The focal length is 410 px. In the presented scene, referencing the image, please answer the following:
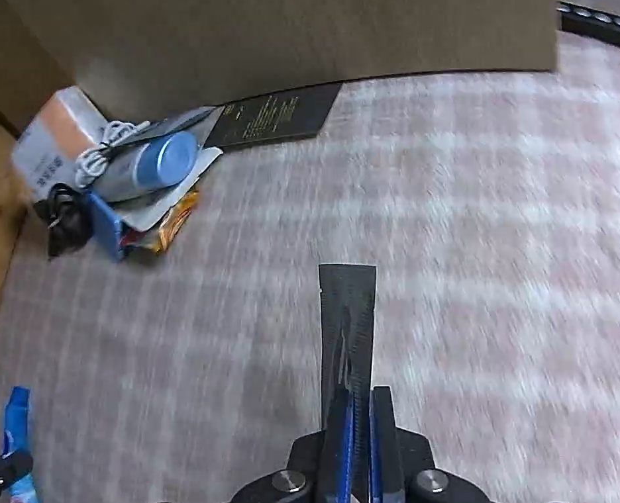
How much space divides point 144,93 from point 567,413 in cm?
33.7

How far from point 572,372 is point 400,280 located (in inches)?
3.18

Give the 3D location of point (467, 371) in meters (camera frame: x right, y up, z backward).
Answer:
(0.060, -0.046, -0.142)

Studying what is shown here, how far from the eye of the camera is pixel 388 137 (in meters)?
0.199

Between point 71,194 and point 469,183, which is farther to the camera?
point 71,194

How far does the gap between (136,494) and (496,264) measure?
8.93 inches

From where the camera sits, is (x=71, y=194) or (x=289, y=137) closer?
(x=289, y=137)

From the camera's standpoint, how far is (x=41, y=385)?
26.9cm

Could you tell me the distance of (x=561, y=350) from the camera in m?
0.129

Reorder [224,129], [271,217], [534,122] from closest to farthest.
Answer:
[534,122], [271,217], [224,129]

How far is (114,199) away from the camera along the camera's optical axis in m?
0.264

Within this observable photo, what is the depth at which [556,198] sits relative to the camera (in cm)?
15.0

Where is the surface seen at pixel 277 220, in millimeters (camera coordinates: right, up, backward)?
(-17, 16, -210)

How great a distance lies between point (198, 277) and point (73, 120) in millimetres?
197

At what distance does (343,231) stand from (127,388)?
15.8 cm

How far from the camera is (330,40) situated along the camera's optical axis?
21.7 cm

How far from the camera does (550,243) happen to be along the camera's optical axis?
0.145 m

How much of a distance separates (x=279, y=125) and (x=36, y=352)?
0.902ft

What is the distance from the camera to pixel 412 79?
20.9cm

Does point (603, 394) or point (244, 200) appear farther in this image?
point (244, 200)

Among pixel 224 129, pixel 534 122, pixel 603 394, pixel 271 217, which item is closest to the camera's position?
pixel 603 394

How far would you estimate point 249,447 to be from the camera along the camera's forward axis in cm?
17.1

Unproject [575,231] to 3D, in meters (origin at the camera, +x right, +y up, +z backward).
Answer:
(0.108, 0.010, -0.141)
